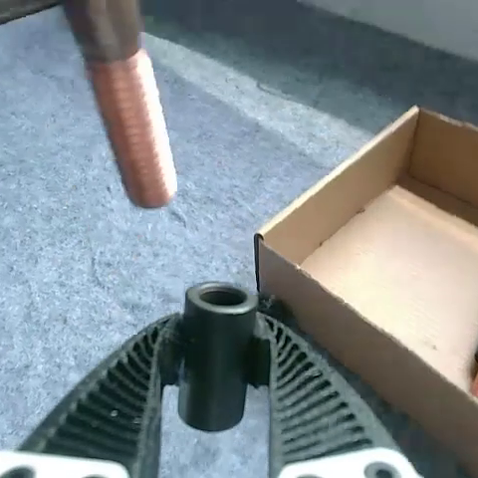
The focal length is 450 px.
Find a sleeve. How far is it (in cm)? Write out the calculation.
Pixel: (215, 373)
Edges: (212, 431), (221, 282)
Size in the image = √((221 - 212)² + (431 - 282)²) = 149 px
True size ≈ 4.0 cm
Depth = focal length × true size / size in the image = 450 × 4.0 / 149 = 12.1 cm
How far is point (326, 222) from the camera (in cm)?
27.3
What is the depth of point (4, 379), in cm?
23.7
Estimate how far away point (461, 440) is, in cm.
18.9
